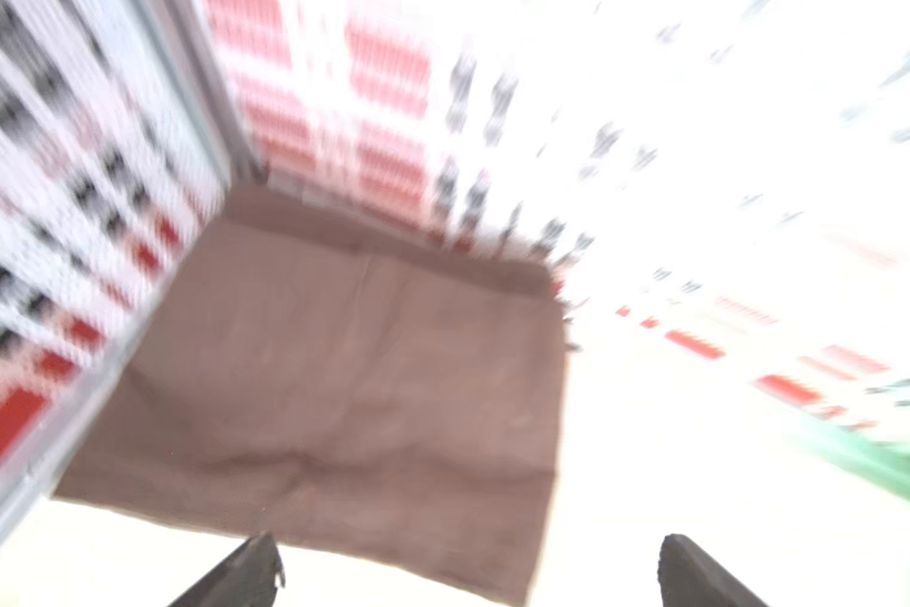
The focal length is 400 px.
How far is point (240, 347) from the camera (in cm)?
32.0
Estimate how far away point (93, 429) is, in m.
0.28
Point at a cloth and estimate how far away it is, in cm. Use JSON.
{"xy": [333, 406], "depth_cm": 32.1}
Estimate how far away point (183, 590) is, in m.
0.28
